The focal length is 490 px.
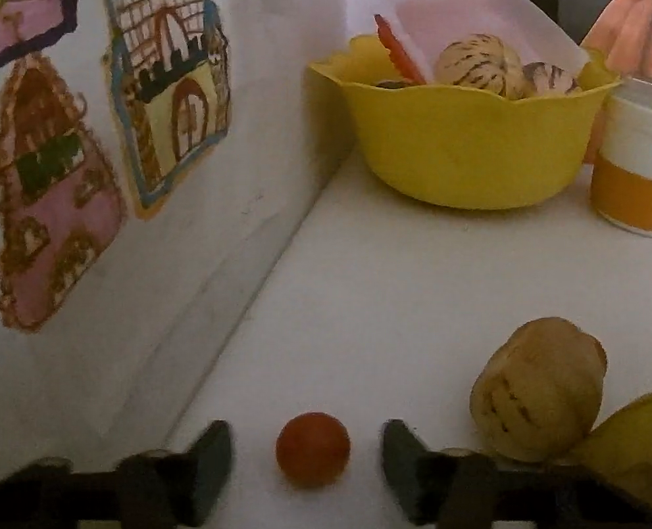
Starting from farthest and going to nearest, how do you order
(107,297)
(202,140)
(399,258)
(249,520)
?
(399,258) → (202,140) → (249,520) → (107,297)

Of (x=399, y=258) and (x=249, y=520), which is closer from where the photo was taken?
(x=249, y=520)

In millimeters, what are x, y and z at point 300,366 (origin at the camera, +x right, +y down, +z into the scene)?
(-11, 42, 200)

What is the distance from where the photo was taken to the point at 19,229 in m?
0.084

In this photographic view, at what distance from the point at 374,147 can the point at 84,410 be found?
0.799 ft

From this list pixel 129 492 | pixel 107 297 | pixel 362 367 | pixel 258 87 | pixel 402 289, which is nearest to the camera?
pixel 129 492

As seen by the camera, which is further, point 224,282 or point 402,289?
point 402,289

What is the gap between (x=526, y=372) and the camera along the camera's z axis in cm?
13.8

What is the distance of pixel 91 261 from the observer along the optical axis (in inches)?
4.28

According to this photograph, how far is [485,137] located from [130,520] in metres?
0.249

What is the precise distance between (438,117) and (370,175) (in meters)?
0.125

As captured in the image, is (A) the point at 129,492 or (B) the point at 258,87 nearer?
(A) the point at 129,492

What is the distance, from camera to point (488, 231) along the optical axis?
0.298m

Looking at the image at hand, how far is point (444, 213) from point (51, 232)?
26.6cm

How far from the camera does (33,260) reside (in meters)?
0.089

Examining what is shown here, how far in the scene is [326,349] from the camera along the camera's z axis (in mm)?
209

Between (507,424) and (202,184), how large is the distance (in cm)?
13.2

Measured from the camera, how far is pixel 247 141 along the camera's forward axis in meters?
0.215

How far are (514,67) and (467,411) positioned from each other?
0.612ft

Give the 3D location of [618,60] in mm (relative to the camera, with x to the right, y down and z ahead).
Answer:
(394, -287, 533)

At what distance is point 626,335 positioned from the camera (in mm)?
210

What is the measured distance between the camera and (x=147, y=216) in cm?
13.4

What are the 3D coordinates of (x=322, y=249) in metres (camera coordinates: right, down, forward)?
(-0.002, -0.009, 0.282)
